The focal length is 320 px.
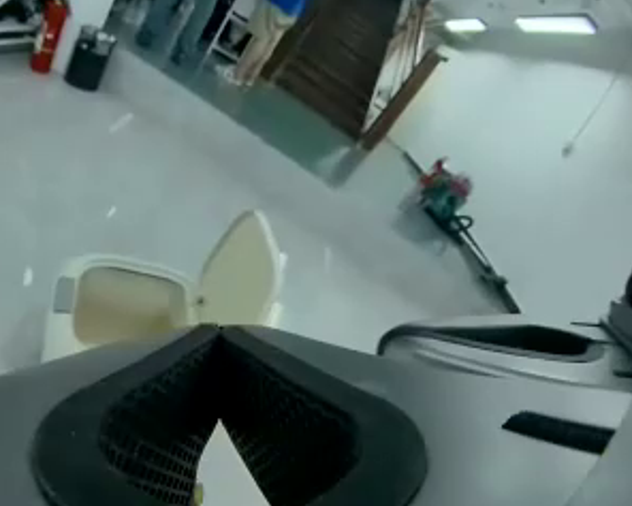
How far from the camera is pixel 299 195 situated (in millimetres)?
1877

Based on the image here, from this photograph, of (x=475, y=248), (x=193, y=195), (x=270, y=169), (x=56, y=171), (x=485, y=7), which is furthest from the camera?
(x=485, y=7)

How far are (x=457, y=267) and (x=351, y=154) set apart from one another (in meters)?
1.256

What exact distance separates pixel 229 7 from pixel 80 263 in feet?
9.307

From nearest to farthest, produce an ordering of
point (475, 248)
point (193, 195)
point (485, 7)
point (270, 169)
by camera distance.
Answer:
1. point (193, 195)
2. point (270, 169)
3. point (475, 248)
4. point (485, 7)

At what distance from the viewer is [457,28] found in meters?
4.357

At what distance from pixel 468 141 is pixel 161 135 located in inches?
148.50

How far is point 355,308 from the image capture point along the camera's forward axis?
1715 millimetres

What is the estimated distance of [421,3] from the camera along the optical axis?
13.546ft

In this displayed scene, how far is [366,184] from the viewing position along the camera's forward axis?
7.881 ft

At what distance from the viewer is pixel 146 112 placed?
1.545 metres

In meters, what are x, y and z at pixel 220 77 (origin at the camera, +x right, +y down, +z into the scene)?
(-0.643, -1.266, 2.034)

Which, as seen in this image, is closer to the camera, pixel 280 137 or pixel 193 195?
pixel 193 195

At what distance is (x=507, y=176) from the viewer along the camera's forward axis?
126.79 inches

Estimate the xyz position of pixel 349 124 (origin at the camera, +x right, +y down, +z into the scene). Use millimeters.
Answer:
(409, -1368, 3421)

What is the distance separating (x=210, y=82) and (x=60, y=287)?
74.07 inches

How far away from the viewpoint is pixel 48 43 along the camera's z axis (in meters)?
1.026

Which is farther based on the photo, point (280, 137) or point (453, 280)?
point (453, 280)

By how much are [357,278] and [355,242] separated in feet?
0.806

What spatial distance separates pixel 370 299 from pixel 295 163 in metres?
0.857

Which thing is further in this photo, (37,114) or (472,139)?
(472,139)

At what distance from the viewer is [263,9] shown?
1.851 m

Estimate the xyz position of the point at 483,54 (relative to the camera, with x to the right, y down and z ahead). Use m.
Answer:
(2.738, -2.784, 4.333)
